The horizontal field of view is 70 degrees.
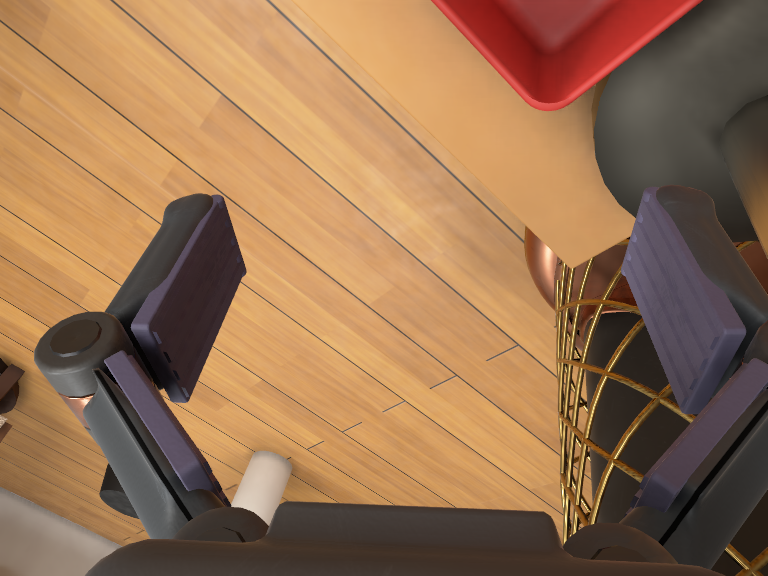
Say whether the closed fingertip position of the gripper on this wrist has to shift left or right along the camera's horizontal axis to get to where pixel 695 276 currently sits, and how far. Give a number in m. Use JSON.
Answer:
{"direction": "right", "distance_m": 0.046}

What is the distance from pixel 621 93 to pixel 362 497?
241.0cm

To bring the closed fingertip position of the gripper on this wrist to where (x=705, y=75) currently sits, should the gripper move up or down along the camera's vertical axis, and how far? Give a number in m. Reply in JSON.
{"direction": "up", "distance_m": 0.054}

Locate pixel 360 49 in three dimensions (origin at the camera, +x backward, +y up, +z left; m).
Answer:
(-0.227, 0.098, 0.010)

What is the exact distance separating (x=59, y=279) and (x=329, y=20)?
1.91m

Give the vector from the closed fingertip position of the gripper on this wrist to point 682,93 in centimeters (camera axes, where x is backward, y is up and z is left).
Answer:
(-4.7, 5.0, -8.9)

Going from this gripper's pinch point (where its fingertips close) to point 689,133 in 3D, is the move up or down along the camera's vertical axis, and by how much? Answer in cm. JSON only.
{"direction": "up", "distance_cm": 3.9}

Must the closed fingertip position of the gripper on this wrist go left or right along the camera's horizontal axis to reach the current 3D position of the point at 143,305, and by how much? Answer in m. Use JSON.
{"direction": "left", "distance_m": 0.056}

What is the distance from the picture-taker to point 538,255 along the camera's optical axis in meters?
1.09

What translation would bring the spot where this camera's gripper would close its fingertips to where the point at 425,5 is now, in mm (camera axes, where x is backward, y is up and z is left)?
(-74, 94, -5)

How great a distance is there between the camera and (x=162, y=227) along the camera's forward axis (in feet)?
0.41

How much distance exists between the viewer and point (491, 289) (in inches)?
56.13

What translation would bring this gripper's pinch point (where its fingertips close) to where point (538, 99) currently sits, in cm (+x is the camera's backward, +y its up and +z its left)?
(-4.0, 4.6, -3.9)

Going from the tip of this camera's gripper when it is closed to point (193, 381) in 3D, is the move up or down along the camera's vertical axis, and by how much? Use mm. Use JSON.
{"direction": "down", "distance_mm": 34}

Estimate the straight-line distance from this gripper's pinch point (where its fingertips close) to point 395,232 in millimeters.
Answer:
1241

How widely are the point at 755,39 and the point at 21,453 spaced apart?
3.57 m

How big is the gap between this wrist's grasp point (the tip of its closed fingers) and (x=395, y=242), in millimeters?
1260

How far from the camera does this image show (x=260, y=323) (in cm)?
173.2

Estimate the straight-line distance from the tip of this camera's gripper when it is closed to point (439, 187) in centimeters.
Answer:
114.5

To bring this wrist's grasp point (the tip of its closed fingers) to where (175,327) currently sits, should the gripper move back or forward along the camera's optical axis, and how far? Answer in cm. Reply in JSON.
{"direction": "back", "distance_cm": 2.5}
